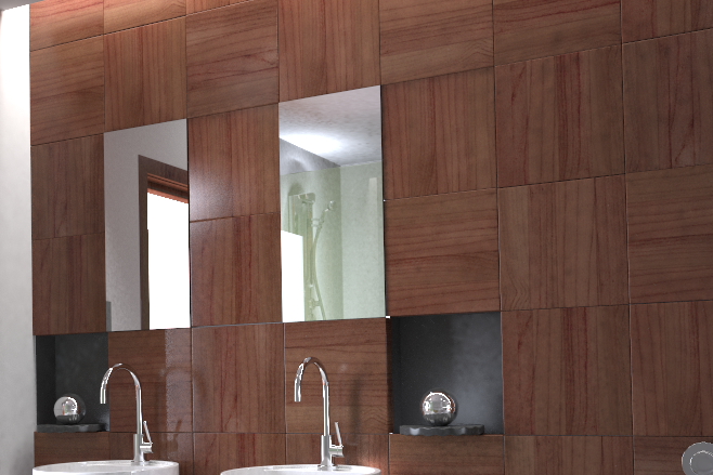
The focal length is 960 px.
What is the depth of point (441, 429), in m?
2.525
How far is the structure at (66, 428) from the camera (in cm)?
311.3
